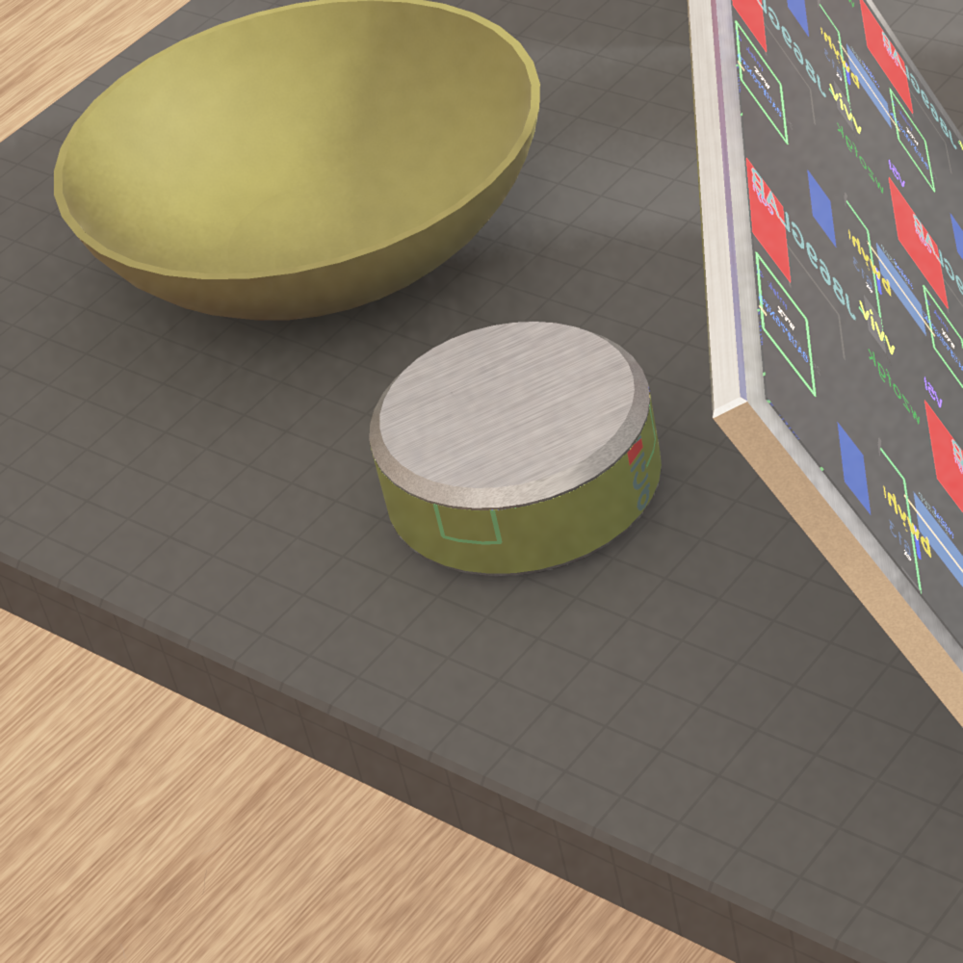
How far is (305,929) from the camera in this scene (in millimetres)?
1670

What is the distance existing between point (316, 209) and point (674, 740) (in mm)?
297

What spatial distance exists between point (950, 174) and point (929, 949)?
0.864 ft

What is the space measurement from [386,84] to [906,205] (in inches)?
10.92

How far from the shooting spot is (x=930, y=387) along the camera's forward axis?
2.090 feet

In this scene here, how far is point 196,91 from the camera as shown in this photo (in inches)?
36.39

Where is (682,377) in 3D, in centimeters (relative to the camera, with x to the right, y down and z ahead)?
(6.4, -3.3, 80.2)

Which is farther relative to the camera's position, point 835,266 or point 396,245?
point 396,245

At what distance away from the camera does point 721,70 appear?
597mm

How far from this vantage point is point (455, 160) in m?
0.900

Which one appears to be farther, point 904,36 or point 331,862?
point 331,862

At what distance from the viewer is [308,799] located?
1.757 m

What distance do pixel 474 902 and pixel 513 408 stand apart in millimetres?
960

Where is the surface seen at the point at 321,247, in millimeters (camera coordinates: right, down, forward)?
(-56, -82, 885)

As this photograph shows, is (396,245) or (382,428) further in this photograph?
(396,245)

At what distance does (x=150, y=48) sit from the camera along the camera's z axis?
1020 mm

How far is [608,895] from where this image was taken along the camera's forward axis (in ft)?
2.236
